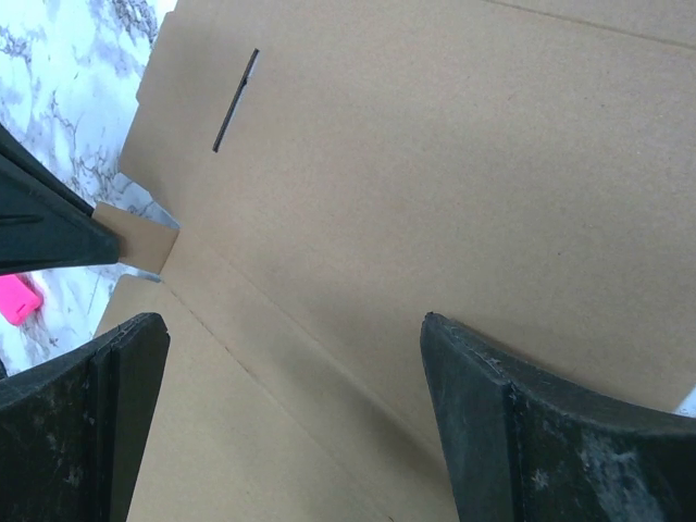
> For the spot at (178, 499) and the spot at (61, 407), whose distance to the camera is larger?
spot at (178, 499)
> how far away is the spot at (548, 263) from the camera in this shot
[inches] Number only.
5.4
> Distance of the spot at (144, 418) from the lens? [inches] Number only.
4.9
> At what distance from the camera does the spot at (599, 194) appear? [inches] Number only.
5.2
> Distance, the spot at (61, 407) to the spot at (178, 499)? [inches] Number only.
6.7
